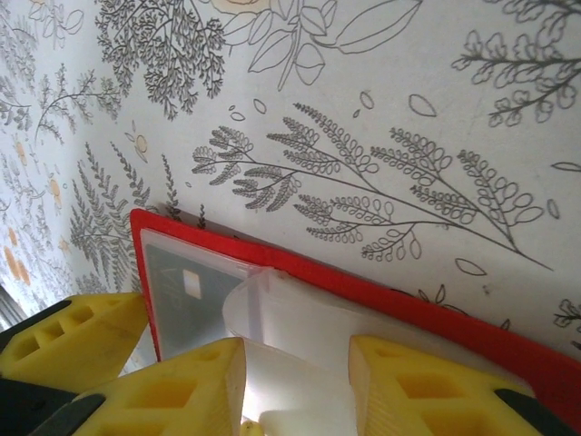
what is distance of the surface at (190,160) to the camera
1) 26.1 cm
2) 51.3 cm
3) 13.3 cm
3
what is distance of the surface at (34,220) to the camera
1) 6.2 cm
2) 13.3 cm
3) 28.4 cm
3
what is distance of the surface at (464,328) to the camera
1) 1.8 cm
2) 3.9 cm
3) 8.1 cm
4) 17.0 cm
3
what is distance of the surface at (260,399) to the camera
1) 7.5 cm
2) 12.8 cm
2
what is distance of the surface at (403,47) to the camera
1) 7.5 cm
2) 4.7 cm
1
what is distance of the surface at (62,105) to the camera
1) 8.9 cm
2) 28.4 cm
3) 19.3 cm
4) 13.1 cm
3
